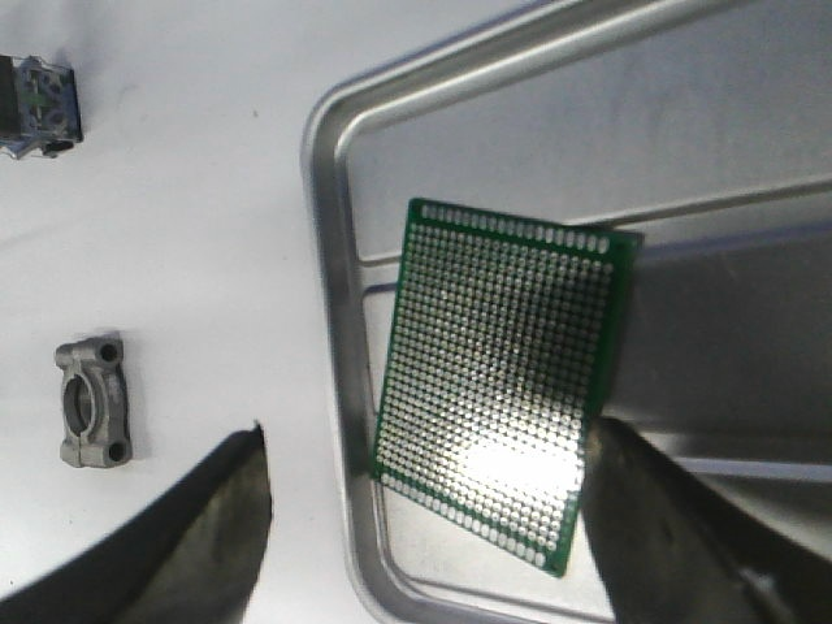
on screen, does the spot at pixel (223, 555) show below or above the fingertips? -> below
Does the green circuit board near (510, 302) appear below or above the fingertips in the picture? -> above
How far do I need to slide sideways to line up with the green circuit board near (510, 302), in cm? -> 2.0 centimetres right
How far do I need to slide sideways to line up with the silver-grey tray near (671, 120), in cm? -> 4.9 centimetres right
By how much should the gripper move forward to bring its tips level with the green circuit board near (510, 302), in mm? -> 44 millimetres
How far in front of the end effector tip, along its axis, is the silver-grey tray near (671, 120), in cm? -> 3.5 centimetres
